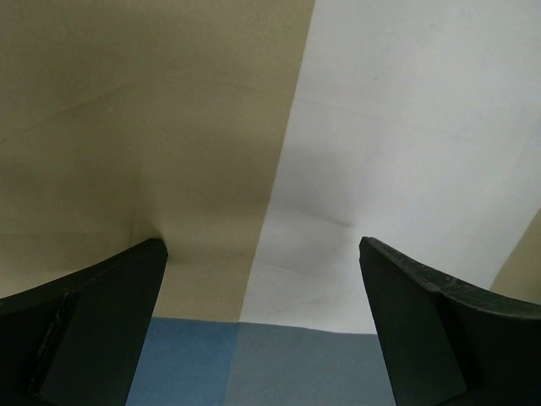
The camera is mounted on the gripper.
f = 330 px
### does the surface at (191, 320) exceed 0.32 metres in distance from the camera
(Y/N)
N.

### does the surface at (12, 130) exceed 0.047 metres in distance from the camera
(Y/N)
Y.

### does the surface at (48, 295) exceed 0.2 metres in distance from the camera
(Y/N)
N.

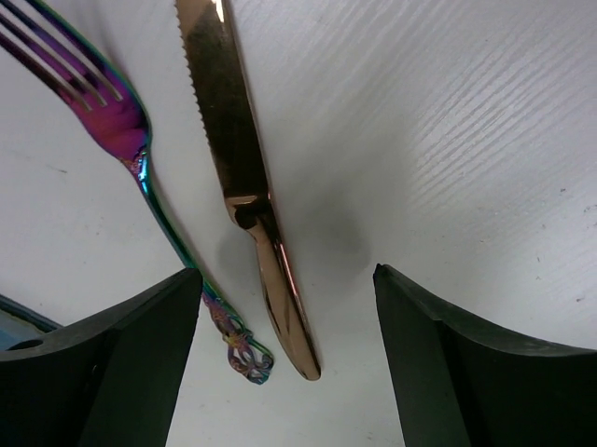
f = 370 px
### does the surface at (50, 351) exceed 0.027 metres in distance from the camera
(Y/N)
Y.

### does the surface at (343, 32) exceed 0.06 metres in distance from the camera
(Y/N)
Y.

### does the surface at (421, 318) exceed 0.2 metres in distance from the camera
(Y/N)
N.

